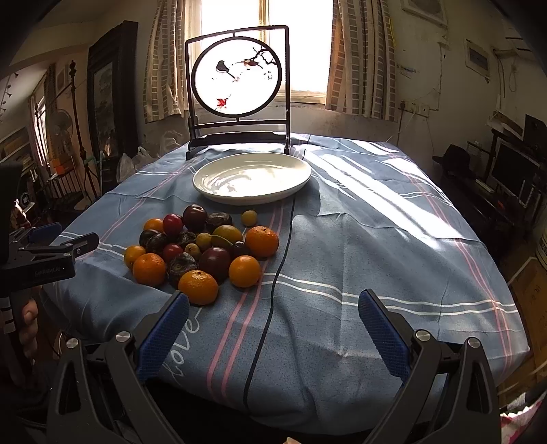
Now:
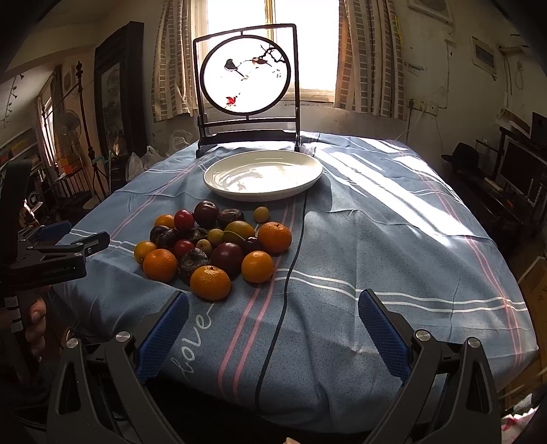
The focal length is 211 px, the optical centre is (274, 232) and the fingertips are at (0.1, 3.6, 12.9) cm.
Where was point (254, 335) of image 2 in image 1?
[241, 340]
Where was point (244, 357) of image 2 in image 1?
[232, 361]
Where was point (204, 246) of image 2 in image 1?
[192, 250]
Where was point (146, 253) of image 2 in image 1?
[136, 257]
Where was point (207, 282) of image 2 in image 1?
[195, 286]
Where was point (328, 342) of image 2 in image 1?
[314, 346]
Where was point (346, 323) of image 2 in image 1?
[332, 327]
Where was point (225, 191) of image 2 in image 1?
[213, 194]
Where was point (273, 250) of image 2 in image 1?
[260, 255]
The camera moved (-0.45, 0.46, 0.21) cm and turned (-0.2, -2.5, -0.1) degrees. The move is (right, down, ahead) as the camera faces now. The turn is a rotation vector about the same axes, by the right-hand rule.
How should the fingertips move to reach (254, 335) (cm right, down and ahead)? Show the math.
Same point in image 1: (241, 340)
Lens distortion: too large to triangulate
Depth: about 17.0 cm
Right of the camera: about -1.8 cm
Down from the camera: about 9.1 cm
From the fingertips = (right, down, depth) - fingertips = (-1.8, 9.1, 17.0) - (0.1, 3.6, 12.9) = (-1.9, 5.5, 4.1) cm
Between the fingers? no
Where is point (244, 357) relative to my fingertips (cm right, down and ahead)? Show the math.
Same point in image 1: (232, 361)
Lens distortion: too large to triangulate
Depth: about 15.4 cm
Right of the camera: about -2.5 cm
Down from the camera: about 10.5 cm
From the fingertips = (right, down, depth) - fingertips = (-2.5, 10.5, 15.4) - (0.1, 3.6, 12.9) = (-2.6, 6.9, 2.5) cm
Between the fingers? no
